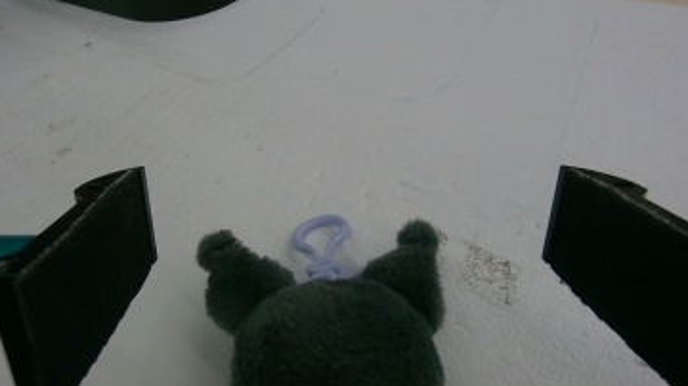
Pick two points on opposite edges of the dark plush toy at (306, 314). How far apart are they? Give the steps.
Actual size ≈ 7.8 cm
Edge pixels: (214, 320), (441, 306)
Apparent size = √((441 - 214)² + (320 - 306)²) = 227 px
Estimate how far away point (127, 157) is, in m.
0.25
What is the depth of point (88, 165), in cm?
25.1
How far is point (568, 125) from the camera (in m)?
0.23
